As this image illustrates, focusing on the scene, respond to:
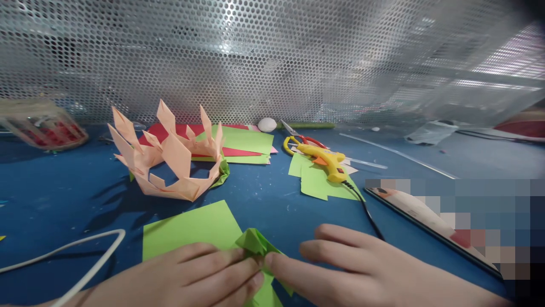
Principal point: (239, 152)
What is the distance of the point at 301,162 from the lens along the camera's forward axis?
1.006 ft

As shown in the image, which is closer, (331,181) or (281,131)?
(331,181)

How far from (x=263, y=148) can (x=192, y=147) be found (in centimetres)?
16.8

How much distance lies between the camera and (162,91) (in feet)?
1.201

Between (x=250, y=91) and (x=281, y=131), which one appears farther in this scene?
(x=281, y=131)

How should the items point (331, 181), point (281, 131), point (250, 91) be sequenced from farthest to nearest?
point (281, 131) → point (250, 91) → point (331, 181)

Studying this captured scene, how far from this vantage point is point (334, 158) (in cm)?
29.1

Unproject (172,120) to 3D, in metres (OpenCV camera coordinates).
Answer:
(-0.115, -0.073, 0.231)

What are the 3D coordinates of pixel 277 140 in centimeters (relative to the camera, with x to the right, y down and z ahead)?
(11.0, -4.9, 39.8)

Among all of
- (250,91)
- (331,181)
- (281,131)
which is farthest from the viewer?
(281,131)

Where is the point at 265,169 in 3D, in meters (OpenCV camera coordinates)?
(0.054, 0.045, 0.280)

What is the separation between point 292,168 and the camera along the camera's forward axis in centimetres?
28.6

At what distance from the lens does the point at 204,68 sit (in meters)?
0.343

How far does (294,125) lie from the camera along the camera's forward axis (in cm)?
47.2

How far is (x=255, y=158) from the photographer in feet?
0.990

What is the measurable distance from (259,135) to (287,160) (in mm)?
149

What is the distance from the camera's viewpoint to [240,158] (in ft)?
0.979

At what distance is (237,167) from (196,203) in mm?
116

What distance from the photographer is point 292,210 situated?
0.656 feet

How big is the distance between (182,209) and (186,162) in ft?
0.338

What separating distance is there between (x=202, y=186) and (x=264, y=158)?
16.4 cm

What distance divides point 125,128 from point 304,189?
0.984 ft
